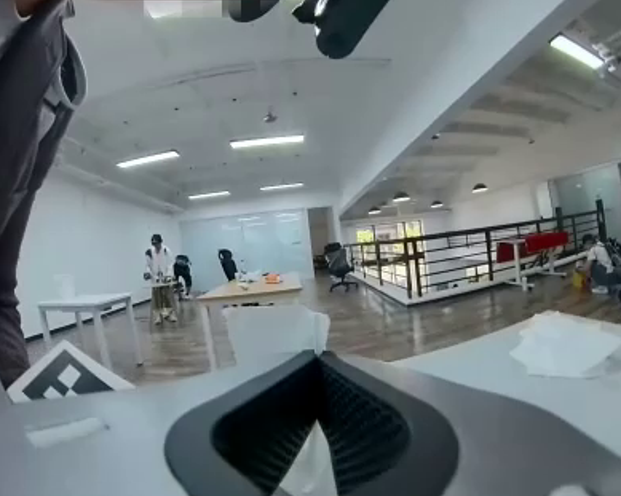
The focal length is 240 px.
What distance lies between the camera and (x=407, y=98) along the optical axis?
95.70 inches

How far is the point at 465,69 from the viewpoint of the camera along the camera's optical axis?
1432mm

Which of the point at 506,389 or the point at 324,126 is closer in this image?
the point at 506,389

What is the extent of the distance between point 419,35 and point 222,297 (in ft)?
10.314

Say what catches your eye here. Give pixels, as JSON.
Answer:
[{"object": "white scrap", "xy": [307, 471]}]

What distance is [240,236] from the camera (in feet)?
18.569

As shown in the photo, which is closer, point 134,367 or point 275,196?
point 134,367

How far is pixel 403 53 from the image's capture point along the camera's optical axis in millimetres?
2247

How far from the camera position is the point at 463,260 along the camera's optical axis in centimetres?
375.7

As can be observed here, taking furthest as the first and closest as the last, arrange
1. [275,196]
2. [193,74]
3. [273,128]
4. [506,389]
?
[275,196] > [273,128] > [193,74] > [506,389]

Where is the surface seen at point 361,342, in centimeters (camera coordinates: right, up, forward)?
(52.8, -99.8, 242.8)

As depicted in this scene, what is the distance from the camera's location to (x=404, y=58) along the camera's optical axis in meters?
2.238

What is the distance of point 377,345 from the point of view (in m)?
2.294

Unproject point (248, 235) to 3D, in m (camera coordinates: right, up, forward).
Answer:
(-1.475, 0.296, 5.636)

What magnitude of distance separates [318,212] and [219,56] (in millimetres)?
3767

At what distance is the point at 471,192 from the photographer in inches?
181.74

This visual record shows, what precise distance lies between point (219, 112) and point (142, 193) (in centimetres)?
290.2

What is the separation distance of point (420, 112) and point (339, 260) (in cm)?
342.2
